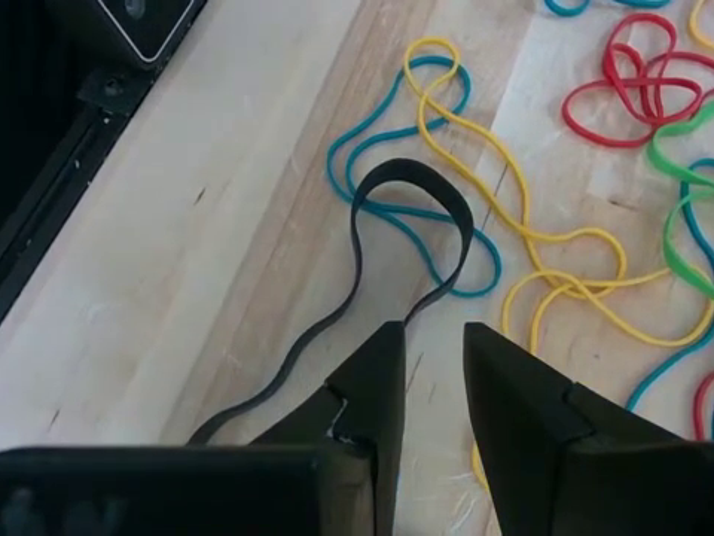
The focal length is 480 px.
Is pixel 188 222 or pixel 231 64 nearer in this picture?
pixel 188 222

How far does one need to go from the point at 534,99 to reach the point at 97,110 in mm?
185

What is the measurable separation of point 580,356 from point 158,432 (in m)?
0.15

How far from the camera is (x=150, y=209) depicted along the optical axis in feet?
0.64

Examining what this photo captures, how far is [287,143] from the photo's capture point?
0.20 meters

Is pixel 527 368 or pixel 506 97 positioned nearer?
pixel 527 368

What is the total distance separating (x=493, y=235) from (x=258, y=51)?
0.13 meters

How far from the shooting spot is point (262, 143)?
0.666 ft

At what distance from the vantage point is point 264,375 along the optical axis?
17.7 cm

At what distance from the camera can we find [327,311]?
0.597 feet

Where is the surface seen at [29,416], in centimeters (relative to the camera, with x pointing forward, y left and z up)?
(17.6, 11.2, -5.1)

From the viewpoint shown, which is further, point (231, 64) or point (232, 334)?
point (231, 64)

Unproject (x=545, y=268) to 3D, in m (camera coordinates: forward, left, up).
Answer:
(0.182, -0.073, 0.000)

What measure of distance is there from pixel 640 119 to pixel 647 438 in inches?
7.41

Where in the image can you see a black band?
(421,173)

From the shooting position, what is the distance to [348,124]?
0.670 ft

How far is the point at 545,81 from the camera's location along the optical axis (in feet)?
0.68

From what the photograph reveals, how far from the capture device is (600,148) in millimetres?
198
